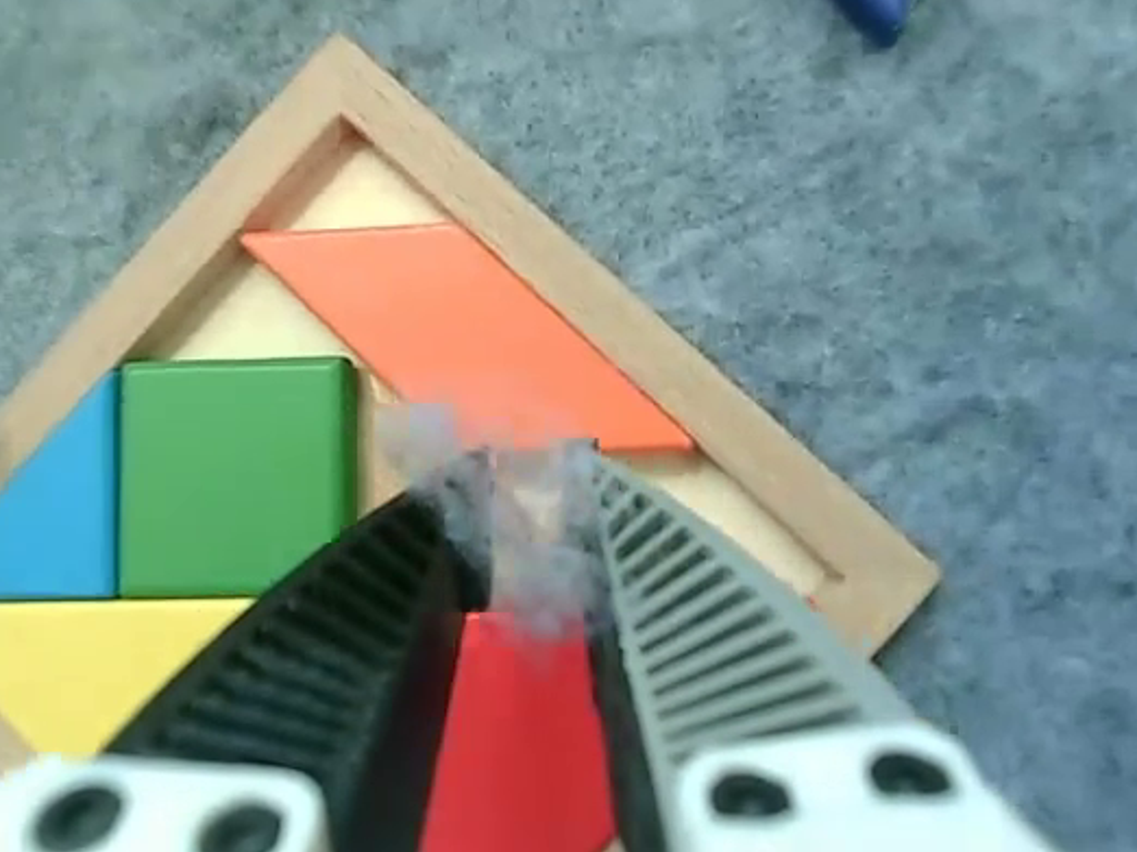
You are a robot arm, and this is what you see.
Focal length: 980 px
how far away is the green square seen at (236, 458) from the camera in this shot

5.8 inches

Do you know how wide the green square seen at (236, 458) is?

1.4 inches

